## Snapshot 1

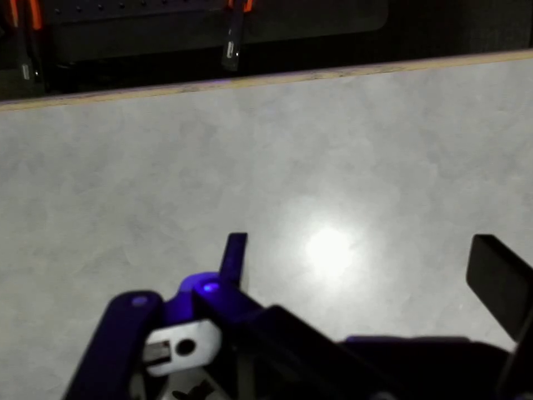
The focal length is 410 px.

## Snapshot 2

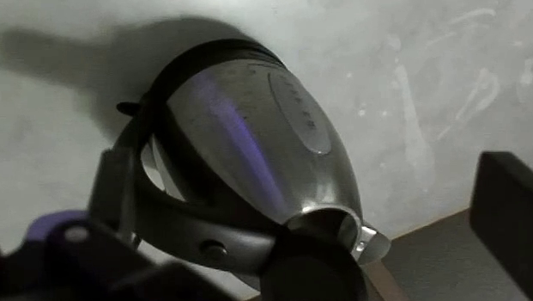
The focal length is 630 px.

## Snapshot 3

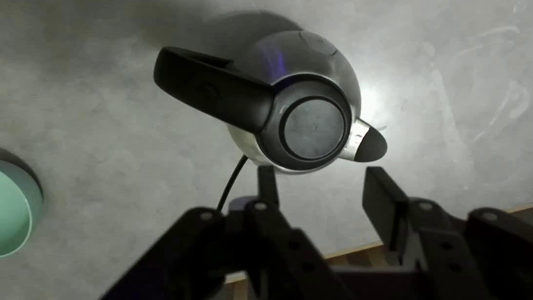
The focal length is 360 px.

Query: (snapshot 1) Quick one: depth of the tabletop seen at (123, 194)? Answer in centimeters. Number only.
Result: 54.1
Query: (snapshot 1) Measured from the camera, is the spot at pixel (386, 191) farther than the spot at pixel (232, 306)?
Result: Yes.
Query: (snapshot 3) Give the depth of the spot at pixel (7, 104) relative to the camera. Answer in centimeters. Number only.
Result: 52.2
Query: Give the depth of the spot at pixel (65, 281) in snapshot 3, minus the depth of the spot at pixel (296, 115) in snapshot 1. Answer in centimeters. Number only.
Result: 9.6
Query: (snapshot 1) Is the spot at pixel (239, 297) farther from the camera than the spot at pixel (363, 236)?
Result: No.
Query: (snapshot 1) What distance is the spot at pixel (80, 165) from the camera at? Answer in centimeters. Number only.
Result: 53.0
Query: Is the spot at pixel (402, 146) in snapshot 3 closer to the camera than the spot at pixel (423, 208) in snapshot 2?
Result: Yes.
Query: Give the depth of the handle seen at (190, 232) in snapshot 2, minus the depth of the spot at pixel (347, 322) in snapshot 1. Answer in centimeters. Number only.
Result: -18.1
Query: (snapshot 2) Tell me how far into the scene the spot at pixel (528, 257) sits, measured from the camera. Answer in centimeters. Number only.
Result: 14.5
